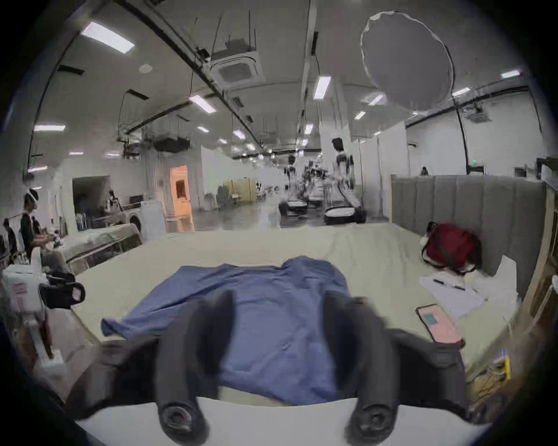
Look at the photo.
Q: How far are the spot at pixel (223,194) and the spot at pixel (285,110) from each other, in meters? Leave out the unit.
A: 5.2
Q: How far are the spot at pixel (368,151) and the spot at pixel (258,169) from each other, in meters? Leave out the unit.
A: 5.7
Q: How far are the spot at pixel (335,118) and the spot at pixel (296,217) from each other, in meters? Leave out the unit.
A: 4.3
